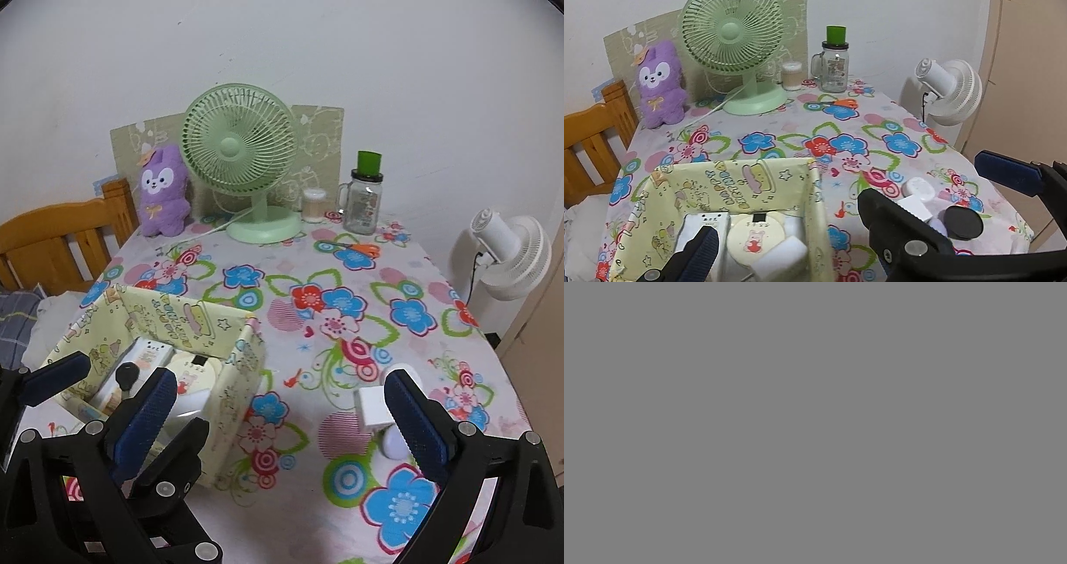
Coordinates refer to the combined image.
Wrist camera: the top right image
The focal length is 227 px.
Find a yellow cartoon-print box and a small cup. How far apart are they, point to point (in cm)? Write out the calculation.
Yellow cartoon-print box: pixel (743, 183), depth ≈ 25.7 cm
Small cup: pixel (792, 77), depth ≈ 60.2 cm
Difference across the image ≈ 27.9 cm
Depth difference = 60.2 - 25.7 = 34.5 cm
Straight-line distance = √(difference across the image² + depth difference²) = √(27.9² + 34.5²) = 44.4 cm
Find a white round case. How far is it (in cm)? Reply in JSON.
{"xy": [918, 189], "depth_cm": 30.6}
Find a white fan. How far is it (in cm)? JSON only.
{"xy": [951, 87], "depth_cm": 66.9}
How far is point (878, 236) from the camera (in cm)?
7.2
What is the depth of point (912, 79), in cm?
84.0
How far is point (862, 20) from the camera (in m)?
0.619
